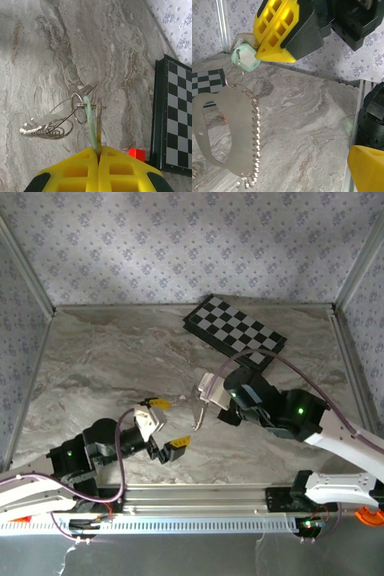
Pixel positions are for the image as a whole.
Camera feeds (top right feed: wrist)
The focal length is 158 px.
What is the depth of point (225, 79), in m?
0.57
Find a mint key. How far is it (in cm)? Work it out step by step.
Pixel: (245, 57)
Edge pixels: (236, 66), (254, 49)
Span in the image = sqrt((254 - 236)**2 + (66 - 49)**2) = 25 px
Real span ~ 2.3 cm
Distance from the camera = focal length * real span / span in the image = 158 * 2.3 / 25 = 14.5 cm
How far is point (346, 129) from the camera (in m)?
0.44
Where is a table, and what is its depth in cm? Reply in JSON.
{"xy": [316, 120], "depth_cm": 46.6}
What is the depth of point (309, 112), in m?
0.49
